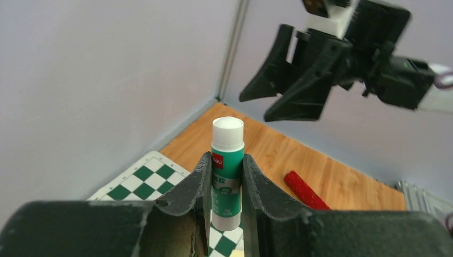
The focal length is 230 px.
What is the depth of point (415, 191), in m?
0.764
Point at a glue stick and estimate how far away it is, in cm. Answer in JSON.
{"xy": [227, 144], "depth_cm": 12.5}
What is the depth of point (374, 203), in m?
0.682
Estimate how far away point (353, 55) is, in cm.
32.1
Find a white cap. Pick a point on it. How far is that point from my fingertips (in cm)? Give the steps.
Where the fingertips would meet: at (228, 157), depth ≈ 14.9 cm
White cap: at (227, 125), depth ≈ 12.4 cm
Ahead = object depth - fingertip depth = 12.4 - 14.9 = -2.5 cm
Right of the fingertips ≈ 0.0 cm
Down from the fingertips ≈ -2.0 cm
Total distance = √(ahead² + right² + down²) = √((-2.5)² + 0.0² + (-2.0)²) = 3.2 cm
